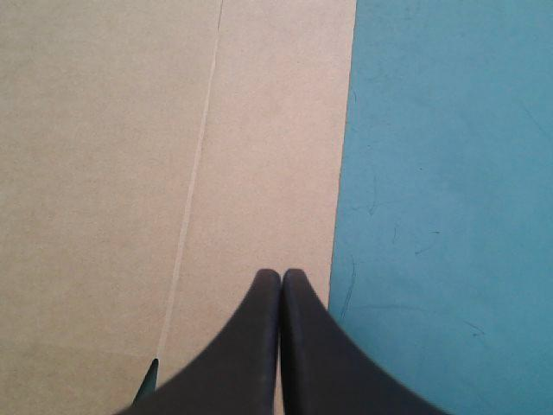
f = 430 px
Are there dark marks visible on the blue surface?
Yes, several dark scuffs.
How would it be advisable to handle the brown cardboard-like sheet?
Gently, without bending or creasing it.
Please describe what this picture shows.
The picture shows a flat brown surface resembling cardboard beside a scuffed blue surface, with dark gripper fingers and a small dark pointed object at the bottom edge.
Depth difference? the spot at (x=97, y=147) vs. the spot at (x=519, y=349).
~0.049m
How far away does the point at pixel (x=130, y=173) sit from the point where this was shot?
~0.300m
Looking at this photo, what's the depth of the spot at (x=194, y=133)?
~0.304m
